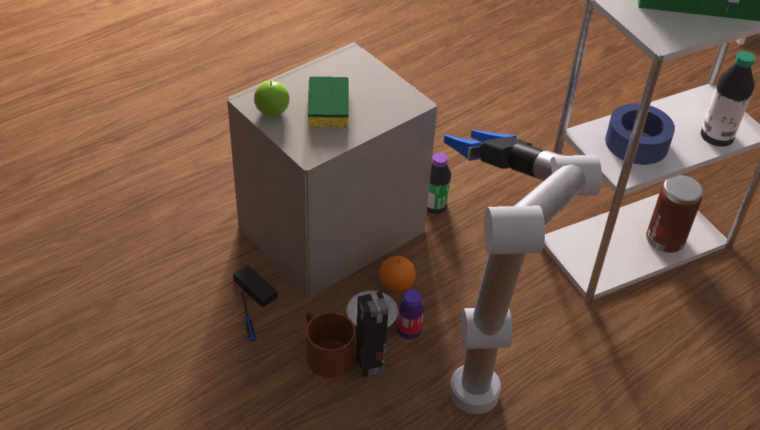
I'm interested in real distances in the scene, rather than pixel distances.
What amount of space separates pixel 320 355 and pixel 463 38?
1114 millimetres

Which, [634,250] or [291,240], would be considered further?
[634,250]

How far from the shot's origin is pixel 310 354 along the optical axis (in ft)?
5.779

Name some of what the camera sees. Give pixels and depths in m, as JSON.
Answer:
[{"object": "bottle", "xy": [438, 184], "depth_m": 2.029}, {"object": "box", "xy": [371, 333], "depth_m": 1.702}]

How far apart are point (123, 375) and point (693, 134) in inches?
44.36

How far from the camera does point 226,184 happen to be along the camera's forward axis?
212.7cm

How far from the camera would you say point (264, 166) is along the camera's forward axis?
70.92 inches

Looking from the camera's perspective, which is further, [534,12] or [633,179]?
[534,12]

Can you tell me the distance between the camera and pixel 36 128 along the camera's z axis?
2233mm

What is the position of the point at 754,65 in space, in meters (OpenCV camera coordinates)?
(0.945, -0.377, 2.509)

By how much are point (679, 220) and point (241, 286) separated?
86.3 cm

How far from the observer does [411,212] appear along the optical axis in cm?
197.3

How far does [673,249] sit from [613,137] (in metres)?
0.353

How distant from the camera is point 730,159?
2.248 m

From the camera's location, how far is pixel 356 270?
1.965 meters

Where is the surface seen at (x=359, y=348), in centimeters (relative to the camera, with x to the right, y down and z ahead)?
(-3.6, 23.6, 175.1)

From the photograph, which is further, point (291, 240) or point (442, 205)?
point (442, 205)

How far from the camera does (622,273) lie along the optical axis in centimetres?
197.0
